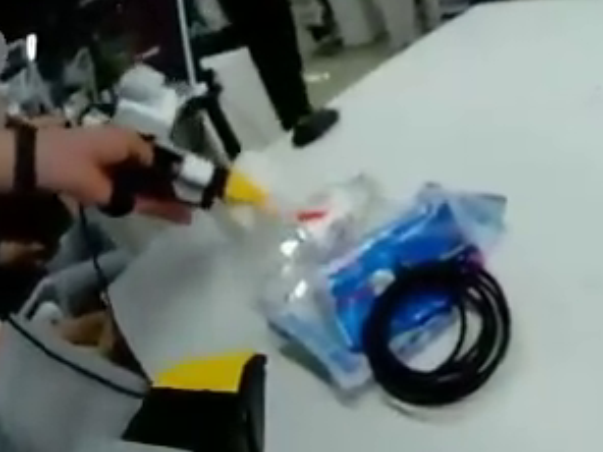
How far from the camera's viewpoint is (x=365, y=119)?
67.9 cm

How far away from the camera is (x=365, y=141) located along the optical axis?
0.614 metres

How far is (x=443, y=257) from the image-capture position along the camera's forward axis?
0.325 metres

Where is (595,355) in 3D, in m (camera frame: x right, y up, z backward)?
(0.177, -0.092, -0.221)

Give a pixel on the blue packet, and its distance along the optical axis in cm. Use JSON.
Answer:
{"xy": [375, 259], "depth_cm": 35.6}

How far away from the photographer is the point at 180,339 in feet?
1.468

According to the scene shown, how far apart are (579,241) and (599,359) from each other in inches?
4.57

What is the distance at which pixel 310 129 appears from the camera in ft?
2.263

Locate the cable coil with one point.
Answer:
(436, 330)

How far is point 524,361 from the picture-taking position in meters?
0.250

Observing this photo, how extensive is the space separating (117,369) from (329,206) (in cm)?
28.7

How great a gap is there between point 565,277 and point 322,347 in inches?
7.57

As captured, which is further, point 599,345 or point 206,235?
point 206,235

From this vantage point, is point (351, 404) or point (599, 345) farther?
point (351, 404)

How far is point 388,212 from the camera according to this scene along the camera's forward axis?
45.3 cm

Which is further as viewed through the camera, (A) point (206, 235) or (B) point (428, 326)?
(A) point (206, 235)

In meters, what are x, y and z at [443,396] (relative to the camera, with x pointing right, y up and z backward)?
(0.081, -0.111, -0.251)

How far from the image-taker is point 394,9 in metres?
3.185

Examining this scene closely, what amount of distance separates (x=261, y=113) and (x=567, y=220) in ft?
6.372
